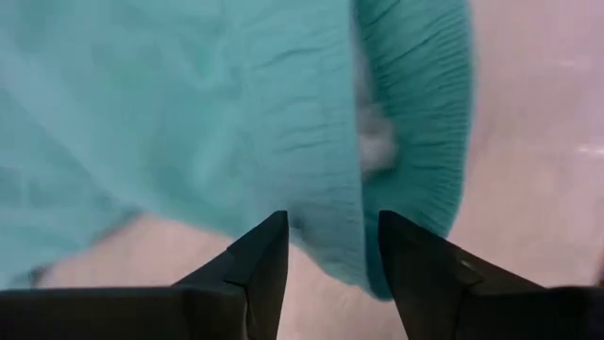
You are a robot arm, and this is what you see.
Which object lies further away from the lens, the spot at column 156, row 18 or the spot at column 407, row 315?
The spot at column 156, row 18
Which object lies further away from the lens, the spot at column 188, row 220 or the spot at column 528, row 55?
The spot at column 188, row 220
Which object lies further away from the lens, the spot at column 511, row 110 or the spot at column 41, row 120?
The spot at column 41, row 120
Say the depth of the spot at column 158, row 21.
6.2 inches
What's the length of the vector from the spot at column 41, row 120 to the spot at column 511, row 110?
10.2 inches
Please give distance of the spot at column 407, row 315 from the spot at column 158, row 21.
6.8 inches
